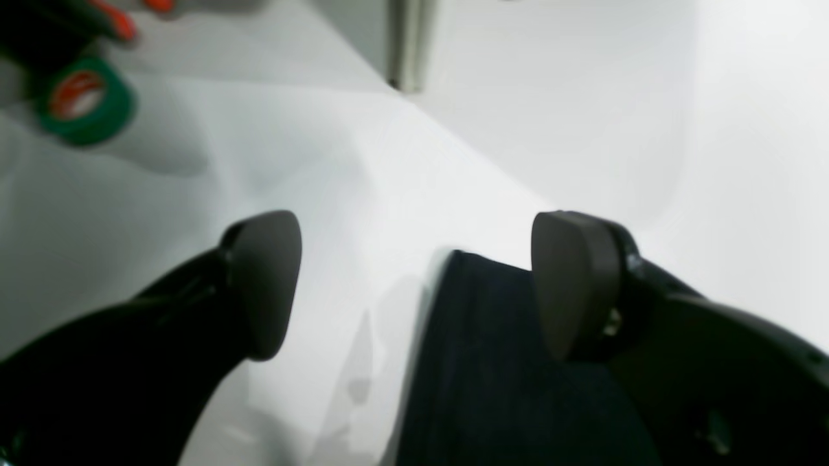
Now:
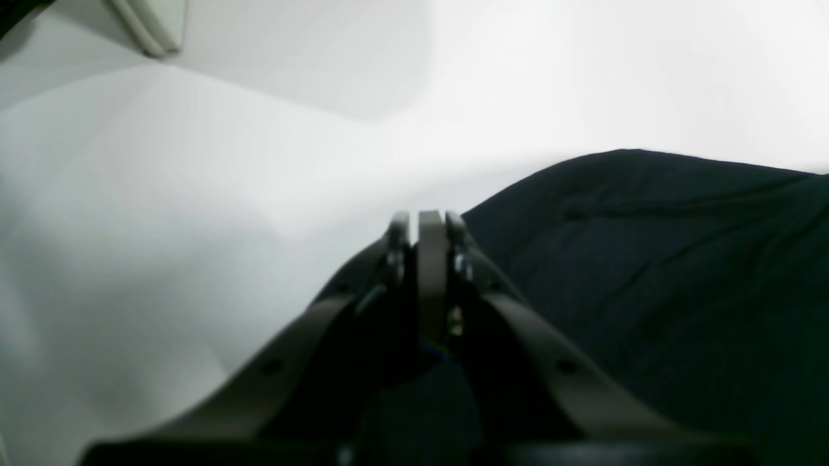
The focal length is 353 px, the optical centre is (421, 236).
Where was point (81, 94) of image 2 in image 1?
[316, 104]
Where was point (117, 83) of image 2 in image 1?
[353, 104]
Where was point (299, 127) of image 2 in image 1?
[529, 220]
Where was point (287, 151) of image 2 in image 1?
[509, 242]
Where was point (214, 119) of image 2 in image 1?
[441, 178]
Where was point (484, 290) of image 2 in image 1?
on the gripper
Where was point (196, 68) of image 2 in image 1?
[436, 115]
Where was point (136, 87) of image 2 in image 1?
[371, 114]
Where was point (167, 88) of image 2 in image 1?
[402, 127]
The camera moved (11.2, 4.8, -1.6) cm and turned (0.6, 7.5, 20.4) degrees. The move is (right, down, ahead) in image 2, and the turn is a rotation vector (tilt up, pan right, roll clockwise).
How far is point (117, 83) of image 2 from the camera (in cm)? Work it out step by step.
Match in image 1: (353, 104)
Lens distortion: small
With the camera's turn undone = (353, 104) rotated by (-0.6, -7.5, -20.4) degrees = (261, 144)
Parallax in x = 261 - 117 = 144 px
Pixels from centre = 261 - 421 = -160 px
Depth = (focal length * move right - pixels from centre * move ahead) / parallax = (353 * 11.2 - (-160) * (-1.6)) / 144 = (3953.6 - 256) / 144 = 3697.6 / 144 = 25.7 cm
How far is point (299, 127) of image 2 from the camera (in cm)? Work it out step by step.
Match in image 1: (529, 220)
Lens distortion: small
With the camera's turn undone = (529, 220) rotated by (-0.6, -7.5, -20.4) degrees = (470, 196)
Parallax in x = 470 - 299 = 171 px
Pixels from centre = 470 - 421 = 49 px
Depth = (focal length * move right - pixels from centre * move ahead) / parallax = (353 * 11.2 - 49 * (-1.6)) / 171 = (3953.6 - (-78.4)) / 171 = 4032 / 171 = 23.6 cm
